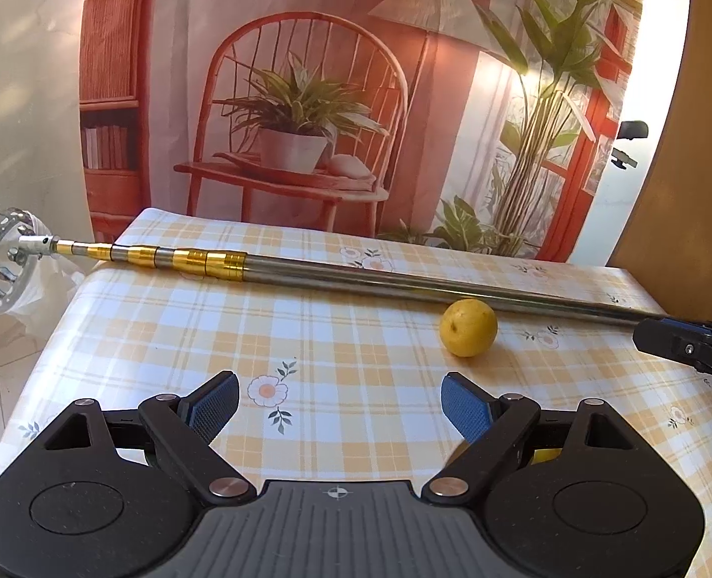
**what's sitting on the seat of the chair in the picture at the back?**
it's a leafy green plant in a pale pot.

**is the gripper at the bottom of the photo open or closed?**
it's open

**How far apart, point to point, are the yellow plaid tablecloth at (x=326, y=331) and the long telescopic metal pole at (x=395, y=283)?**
9.5 centimeters.

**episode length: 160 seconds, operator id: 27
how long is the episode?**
160 seconds

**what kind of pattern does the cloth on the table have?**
it has a pale yellow and white check with small flowers and leafy sprigs on it.

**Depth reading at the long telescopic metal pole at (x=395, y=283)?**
39.5 centimeters.

